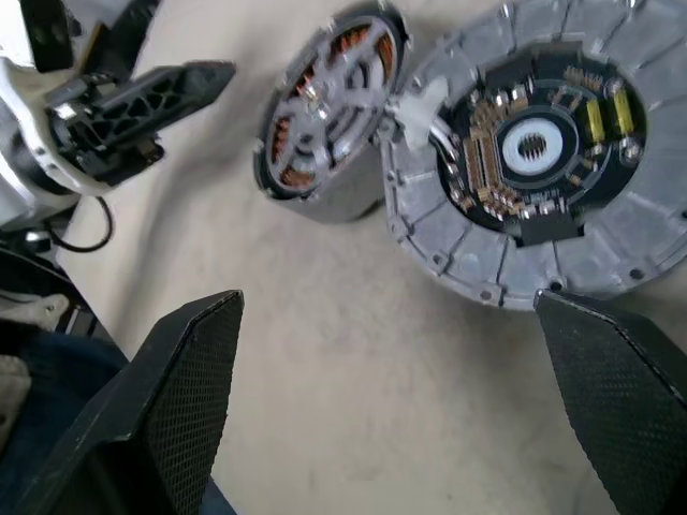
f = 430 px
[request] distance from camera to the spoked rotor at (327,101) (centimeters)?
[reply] The depth is 16 cm.
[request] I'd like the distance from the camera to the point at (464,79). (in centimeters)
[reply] It's about 12 cm away.
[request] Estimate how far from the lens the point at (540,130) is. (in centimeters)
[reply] Estimated at 11 cm.
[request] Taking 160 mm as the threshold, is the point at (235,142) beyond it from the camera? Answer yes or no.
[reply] Yes
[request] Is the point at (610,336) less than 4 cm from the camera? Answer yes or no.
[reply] No
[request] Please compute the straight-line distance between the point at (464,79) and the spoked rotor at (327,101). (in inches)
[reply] ~2 in
